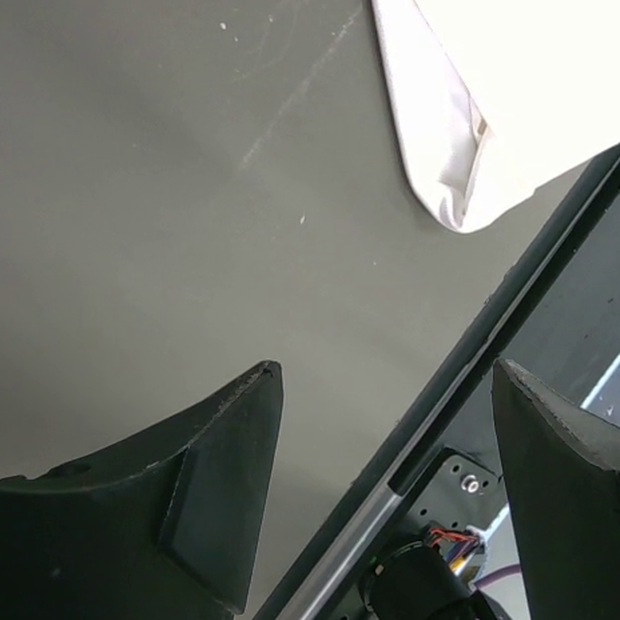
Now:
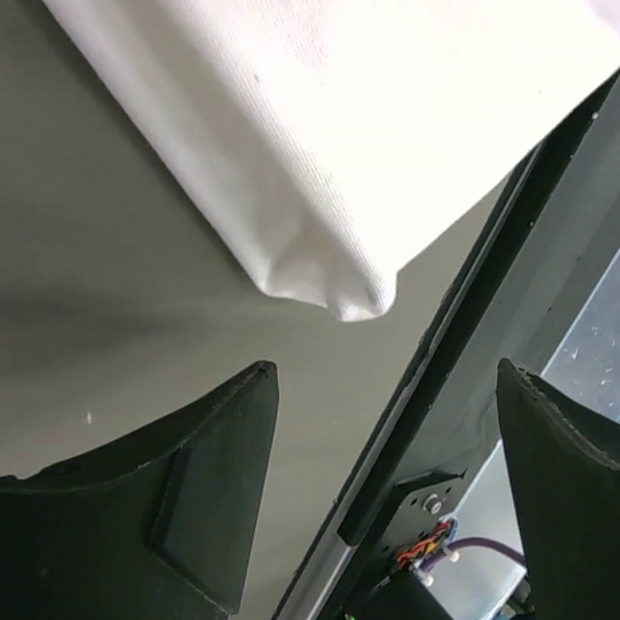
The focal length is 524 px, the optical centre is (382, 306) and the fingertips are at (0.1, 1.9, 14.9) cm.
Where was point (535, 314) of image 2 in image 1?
[594, 306]
